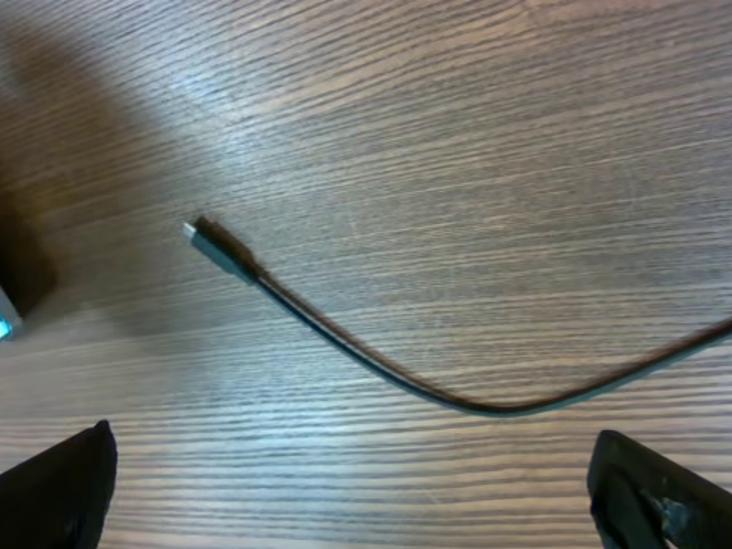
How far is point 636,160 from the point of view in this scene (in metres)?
0.169

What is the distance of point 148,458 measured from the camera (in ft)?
0.961

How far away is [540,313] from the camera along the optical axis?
0.646ft

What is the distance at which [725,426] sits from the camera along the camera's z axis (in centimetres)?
19.4

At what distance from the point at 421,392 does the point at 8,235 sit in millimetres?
230

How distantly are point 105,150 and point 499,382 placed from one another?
0.204m

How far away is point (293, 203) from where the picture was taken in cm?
20.7

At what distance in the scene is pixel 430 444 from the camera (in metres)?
0.234

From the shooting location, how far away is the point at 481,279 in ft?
0.650

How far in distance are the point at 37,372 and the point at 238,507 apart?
146 millimetres

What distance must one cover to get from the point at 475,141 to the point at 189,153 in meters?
0.120

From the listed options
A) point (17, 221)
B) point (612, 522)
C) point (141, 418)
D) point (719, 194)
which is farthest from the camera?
point (141, 418)

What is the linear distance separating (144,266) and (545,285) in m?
0.185

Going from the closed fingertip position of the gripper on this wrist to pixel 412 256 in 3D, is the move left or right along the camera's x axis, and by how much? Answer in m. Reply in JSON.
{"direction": "right", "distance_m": 0.022}

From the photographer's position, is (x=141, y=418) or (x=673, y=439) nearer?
(x=673, y=439)

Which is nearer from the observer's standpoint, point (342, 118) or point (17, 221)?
point (342, 118)

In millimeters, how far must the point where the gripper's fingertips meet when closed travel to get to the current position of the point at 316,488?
190

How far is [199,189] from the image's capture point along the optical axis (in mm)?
217

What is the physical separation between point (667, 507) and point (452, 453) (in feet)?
0.547

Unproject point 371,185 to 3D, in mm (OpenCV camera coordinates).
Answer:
(2, -35, 196)

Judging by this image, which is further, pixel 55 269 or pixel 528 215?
pixel 55 269

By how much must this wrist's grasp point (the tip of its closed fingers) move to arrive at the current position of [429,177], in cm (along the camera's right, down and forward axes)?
(2.7, -7.1, 9.4)

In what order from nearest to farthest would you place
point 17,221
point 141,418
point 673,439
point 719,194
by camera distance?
point 719,194 < point 673,439 < point 17,221 < point 141,418

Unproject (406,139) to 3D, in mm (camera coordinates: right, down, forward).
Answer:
(15, -51, 186)

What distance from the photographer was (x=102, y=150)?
0.222 meters

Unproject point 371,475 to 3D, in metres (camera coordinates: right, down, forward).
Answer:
(0.003, 0.102, 0.251)

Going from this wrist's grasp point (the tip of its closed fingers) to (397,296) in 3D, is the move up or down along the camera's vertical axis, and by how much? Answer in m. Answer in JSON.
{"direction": "up", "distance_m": 0.025}
